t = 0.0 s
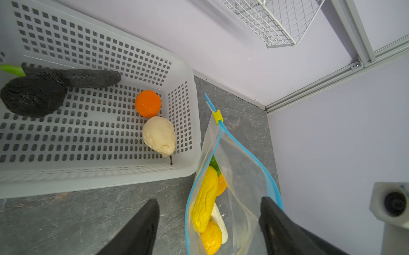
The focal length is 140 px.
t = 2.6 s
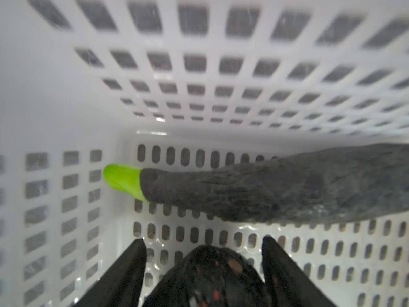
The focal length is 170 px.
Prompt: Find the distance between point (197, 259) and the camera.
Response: 8.4 centimetres

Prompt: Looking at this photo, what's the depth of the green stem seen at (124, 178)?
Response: 9.2 centimetres

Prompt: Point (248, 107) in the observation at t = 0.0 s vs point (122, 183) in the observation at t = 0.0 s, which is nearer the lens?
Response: point (122, 183) in the observation at t = 0.0 s

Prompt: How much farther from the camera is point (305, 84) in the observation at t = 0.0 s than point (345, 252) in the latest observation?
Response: 52.4 centimetres

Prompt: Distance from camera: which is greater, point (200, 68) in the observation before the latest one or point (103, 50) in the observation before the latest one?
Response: point (200, 68) in the observation before the latest one

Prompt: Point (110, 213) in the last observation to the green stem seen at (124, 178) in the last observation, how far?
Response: 3.3 centimetres

